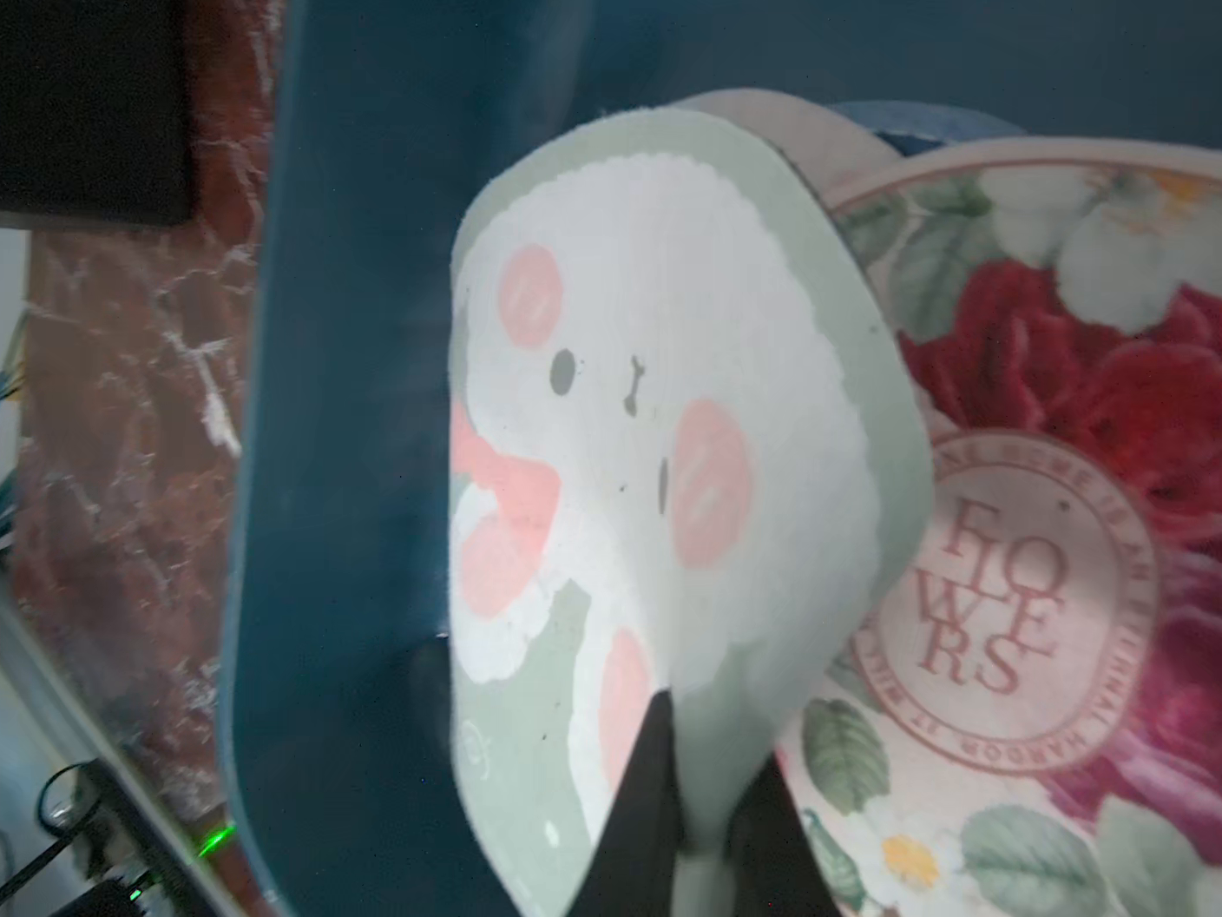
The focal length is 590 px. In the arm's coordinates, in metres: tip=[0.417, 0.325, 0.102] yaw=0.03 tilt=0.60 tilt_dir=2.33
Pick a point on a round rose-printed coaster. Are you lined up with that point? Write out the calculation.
Round rose-printed coaster: pixel (1190, 683)
Where the gripper would land if lowered vertically: (787, 607)
Error right in the picture ≈ 0.075 m
Error up in the picture ≈ 0.002 m
Picture right, in the arm's axes = (cos(yaw), sin(yaw)) = (cos(0.03), sin(0.03)) = (1.000, 0.030)
Picture up, in the arm's axes = (-sin(yaw), cos(yaw)) = (-0.030, 1.000)
Move = error right × picture right + error up × picture up = 0.075 × (1.000, 0.030) + 0.002 × (-0.030, 1.000) = (0.075, 0.004) m
Target = tip + move = (0.417, 0.325) + (0.075, 0.004) = (0.492, 0.329) m
Length of the move = √(0.075² + 0.004²) = 0.075 m
Lined up (within 0.02 m)? 0.075 ≥ 0.02, so no
